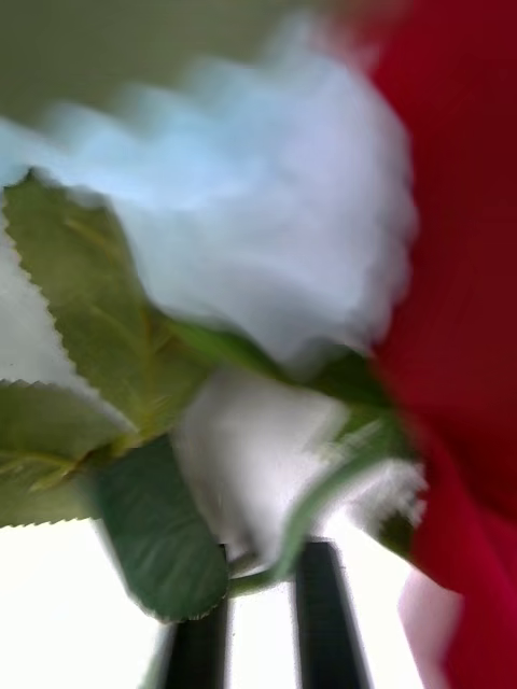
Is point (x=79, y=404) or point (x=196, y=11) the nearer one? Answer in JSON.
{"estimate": "point (x=196, y=11)"}

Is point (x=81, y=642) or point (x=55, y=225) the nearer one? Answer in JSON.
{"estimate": "point (x=55, y=225)"}

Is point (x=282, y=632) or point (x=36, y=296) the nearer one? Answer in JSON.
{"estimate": "point (x=36, y=296)"}

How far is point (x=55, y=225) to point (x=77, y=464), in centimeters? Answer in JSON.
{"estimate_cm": 5.2}

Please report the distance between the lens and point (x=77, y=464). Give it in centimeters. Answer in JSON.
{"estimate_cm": 9.5}

